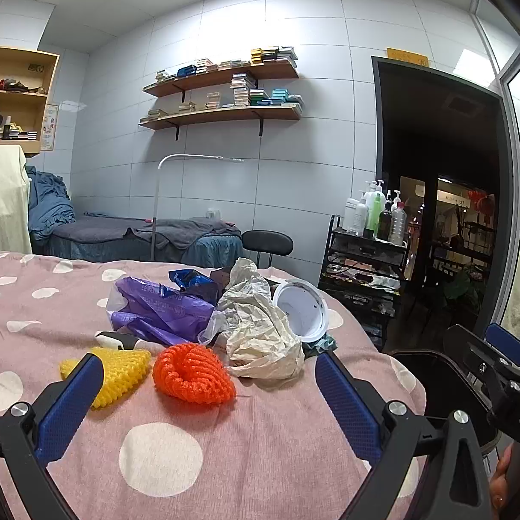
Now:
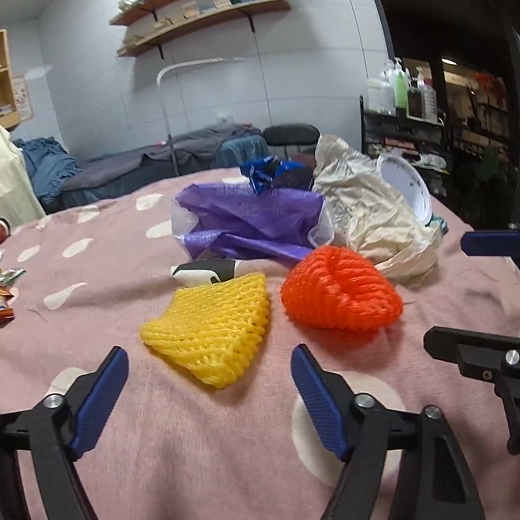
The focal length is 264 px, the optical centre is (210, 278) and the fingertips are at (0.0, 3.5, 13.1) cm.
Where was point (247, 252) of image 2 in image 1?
[150, 336]
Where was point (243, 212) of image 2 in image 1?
[156, 307]
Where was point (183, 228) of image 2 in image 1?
[114, 306]
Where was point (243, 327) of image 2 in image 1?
[113, 377]
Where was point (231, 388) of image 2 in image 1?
[97, 412]
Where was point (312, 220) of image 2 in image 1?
[203, 324]
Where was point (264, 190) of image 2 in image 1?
[171, 295]
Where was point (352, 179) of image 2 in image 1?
[250, 297]
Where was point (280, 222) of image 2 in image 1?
[180, 320]
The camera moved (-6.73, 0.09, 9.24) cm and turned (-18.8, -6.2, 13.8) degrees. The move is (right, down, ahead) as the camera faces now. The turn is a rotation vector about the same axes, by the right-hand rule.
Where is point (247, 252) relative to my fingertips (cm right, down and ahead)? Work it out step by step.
Match in image 1: (150, 336)
Lens distortion: small
Without the rotation = (150, 336) rotated by (18.8, 6.2, -13.8) degrees = (185, 258)
Parallax in x = 185 - 247 = -62 px
Pixels from centre = 185 - 210 = -25 px
Depth = (focal length × move right - pixels from centre × move ahead) / parallax = (264 × (-6.73) - (-25) × 9.24) / (-62) = (-1776.72 - (-231)) / (-62) = -1545.72 / (-62) = 24.9 cm
Right of the camera = (x - centre x) × depth / focal length = (247 - 210) × 24.9 / 264 = 3.5 cm
Down from the camera = (y - centre y) × depth / focal length = (252 - 278) × 24.9 / 264 = -2.5 cm
Offset = (right, down, depth) - fingertips = (3.5, -2.5, 24.9) - (0.0, 3.5, 13.1) = (3.5, -6.0, 11.8) cm
Would closing now pinch that exact spot? no
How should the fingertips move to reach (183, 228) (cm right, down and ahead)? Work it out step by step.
Match in image 1: (114, 306)
Lens distortion: too large to triangulate
Estimated depth ≈ 26.3 cm
Right of the camera ≈ -2.8 cm
Down from the camera ≈ -5.2 cm
Offset = (right, down, depth) - fingertips = (-2.8, -5.2, 26.3) - (0.0, 3.5, 13.1) = (-2.8, -8.7, 13.2) cm
Would closing now pinch that exact spot? no
